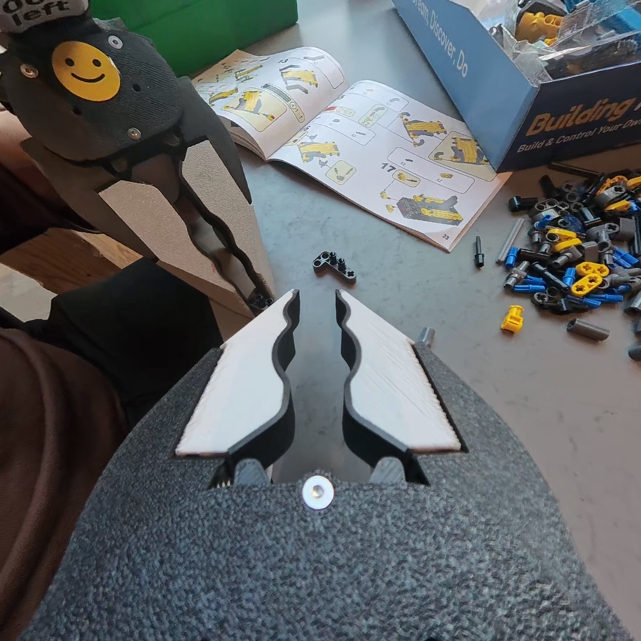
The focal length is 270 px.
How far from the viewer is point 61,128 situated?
0.125m

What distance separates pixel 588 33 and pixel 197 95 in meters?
0.286

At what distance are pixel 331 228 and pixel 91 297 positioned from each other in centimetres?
33.0

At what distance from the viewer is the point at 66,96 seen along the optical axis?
125 millimetres

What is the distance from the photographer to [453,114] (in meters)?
0.244

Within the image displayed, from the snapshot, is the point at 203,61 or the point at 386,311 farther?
the point at 203,61

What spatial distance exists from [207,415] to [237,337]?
0.113ft

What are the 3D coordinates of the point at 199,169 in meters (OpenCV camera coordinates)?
(-0.068, -0.085, 0.153)

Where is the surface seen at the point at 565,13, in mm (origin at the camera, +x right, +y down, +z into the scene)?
(199, -249, 218)

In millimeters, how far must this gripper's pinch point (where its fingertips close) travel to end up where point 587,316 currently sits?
157

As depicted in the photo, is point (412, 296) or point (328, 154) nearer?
point (412, 296)

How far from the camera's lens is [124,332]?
0.316m

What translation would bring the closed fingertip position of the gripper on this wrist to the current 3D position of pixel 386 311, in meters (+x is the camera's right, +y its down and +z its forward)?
(0.044, 0.008, 0.022)

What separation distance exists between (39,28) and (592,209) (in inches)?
12.57

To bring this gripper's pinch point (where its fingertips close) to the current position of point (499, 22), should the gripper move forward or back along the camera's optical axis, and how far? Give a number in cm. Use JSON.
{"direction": "forward", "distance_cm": 6.1}

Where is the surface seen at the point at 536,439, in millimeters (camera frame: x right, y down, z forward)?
(109, 60, 136)

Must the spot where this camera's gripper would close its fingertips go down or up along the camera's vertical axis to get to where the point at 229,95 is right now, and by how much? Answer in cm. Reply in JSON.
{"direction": "up", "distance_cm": 20.4}

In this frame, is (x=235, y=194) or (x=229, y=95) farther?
(x=229, y=95)

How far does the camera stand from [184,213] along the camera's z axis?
0.769 ft

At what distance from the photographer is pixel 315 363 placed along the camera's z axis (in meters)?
0.167

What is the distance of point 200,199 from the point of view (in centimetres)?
15.3

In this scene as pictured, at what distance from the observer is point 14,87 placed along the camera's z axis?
0.387ft

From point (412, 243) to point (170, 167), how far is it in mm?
164

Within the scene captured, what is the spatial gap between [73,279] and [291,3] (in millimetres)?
843

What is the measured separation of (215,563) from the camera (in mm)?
43

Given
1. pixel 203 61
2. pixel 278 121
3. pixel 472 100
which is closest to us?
pixel 472 100

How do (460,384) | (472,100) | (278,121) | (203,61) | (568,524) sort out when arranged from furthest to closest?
(203,61)
(278,121)
(472,100)
(568,524)
(460,384)
